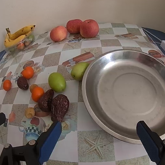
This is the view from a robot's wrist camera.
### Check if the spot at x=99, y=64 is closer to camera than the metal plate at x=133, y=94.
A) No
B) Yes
A) No

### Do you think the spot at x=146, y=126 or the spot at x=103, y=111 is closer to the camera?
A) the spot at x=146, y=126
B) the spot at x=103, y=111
A) the spot at x=146, y=126

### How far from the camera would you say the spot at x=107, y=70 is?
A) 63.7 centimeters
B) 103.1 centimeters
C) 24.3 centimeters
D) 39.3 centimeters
C) 24.3 centimeters

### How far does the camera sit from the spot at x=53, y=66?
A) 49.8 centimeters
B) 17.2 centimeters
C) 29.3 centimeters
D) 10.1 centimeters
C) 29.3 centimeters

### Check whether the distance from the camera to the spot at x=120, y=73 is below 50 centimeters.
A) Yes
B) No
A) Yes

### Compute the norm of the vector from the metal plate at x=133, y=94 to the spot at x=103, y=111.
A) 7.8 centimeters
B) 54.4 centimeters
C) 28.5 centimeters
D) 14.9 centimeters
A) 7.8 centimeters

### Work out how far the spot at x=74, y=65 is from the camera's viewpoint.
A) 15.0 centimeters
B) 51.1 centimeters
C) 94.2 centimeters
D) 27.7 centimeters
D) 27.7 centimeters

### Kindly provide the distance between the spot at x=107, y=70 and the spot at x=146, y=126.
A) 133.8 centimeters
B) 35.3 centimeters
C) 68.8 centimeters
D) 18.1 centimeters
D) 18.1 centimeters

